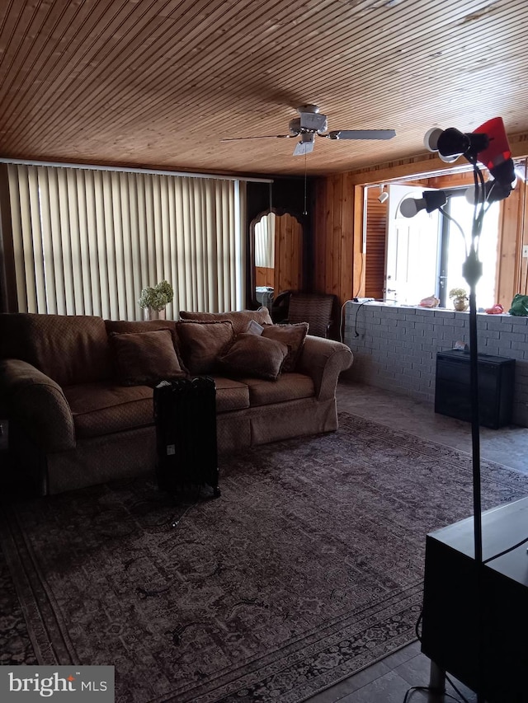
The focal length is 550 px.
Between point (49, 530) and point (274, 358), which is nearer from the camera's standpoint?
point (49, 530)

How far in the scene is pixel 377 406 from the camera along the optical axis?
17.0 ft

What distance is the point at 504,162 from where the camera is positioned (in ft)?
5.06

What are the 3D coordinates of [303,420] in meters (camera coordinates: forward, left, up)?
(4.22, -0.30, -0.54)

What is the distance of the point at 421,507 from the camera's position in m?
3.01

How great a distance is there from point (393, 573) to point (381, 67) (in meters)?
2.56

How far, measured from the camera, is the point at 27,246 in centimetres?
527

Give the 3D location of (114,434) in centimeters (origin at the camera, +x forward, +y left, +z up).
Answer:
(337, 93, -52)

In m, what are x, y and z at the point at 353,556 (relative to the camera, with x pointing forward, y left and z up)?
(2.51, -0.41, -0.94)

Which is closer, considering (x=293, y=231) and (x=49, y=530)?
(x=49, y=530)

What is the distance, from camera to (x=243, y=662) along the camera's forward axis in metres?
1.85

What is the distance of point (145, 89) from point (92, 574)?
2.66 meters

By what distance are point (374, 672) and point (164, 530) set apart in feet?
4.29

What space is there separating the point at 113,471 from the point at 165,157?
3.34 meters

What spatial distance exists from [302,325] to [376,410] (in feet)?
3.74

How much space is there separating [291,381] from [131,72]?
2.33m

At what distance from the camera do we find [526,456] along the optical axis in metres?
3.81

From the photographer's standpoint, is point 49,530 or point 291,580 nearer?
point 291,580

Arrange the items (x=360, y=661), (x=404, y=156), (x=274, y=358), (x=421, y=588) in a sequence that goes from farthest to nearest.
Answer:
(x=404, y=156)
(x=274, y=358)
(x=421, y=588)
(x=360, y=661)

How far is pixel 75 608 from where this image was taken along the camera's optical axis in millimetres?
2143

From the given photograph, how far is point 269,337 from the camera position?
4516mm

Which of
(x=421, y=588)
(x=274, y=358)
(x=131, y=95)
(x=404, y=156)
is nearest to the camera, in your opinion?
(x=421, y=588)

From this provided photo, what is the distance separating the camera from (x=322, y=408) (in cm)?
430
